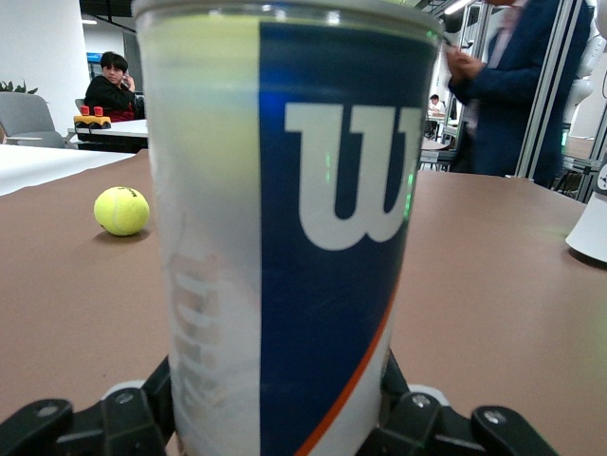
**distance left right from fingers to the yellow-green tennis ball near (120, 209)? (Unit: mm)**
Maybe 232 mm left.

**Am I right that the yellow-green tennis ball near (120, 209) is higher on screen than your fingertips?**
Yes.

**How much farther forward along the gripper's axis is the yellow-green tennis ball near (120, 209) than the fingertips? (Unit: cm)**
31.8 cm or so.

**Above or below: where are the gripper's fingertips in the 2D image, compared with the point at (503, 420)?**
The gripper's fingertips appear above the point at (503, 420) in the 2D image.

